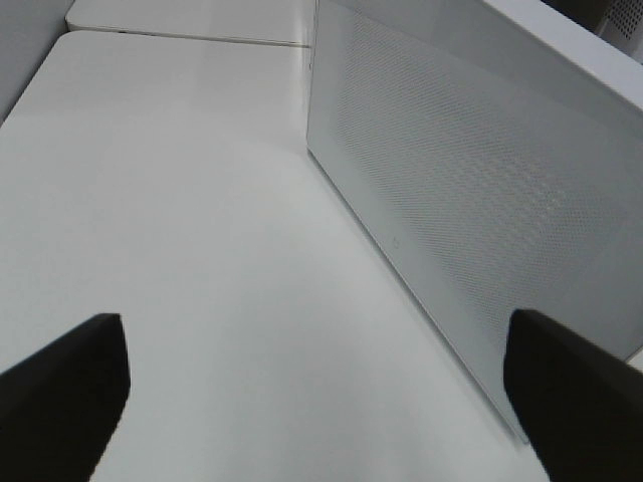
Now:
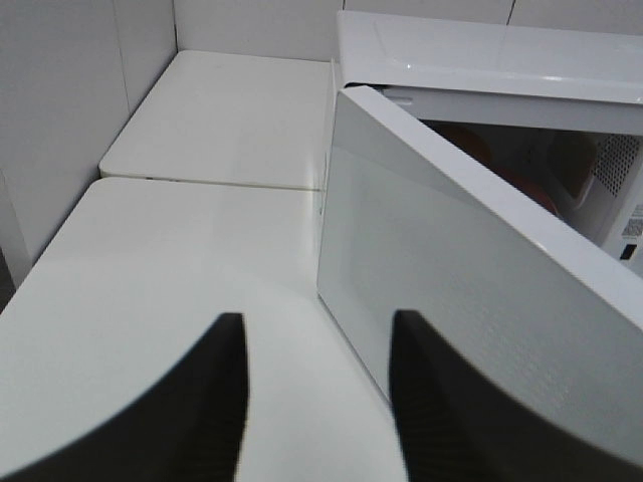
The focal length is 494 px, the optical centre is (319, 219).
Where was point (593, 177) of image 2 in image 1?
[607, 19]
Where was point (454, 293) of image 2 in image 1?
[452, 120]
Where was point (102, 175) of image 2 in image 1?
[71, 28]
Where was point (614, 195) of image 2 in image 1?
[627, 37]
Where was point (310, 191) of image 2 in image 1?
[299, 47]
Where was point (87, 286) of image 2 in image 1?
[64, 141]
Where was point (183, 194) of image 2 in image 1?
[160, 49]
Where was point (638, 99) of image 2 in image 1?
out of view
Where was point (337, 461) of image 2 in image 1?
[326, 300]
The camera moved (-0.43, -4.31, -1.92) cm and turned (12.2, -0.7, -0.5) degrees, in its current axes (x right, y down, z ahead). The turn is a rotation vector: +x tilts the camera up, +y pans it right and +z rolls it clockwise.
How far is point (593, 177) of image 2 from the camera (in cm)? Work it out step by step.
Match in image 1: (607, 19)
Lens distortion: small
Without the rotation = (607, 19) rotated by (-12.2, 0.7, 0.5) degrees = (599, 135)
Parallax in y = 135 - 177 = -42 px
Pixels from centre = 135 - 219 = -84 px
Depth = (focal length × move down - pixels from centre × move ahead) / parallax = (494 × (-4.31) - (-84) × (-1.92)) / (-42) = (-2129.14 - 161.28) / (-42) = -2290.42 / (-42) = 54.5 cm
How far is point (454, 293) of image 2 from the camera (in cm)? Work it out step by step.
Match in image 1: (452, 120)
Lens distortion: small
Without the rotation = (452, 120) rotated by (-12.2, 0.7, 0.5) degrees = (456, 227)
Parallax in y = 227 - 293 = -66 px
Pixels from centre = 227 - 219 = 8 px
Depth = (focal length × move down - pixels from centre × move ahead) / parallax = (494 × (-4.31) - 8 × (-1.92)) / (-66) = (-2129.14 - (-15.36)) / (-66) = -2113.78 / (-66) = 32.0 cm
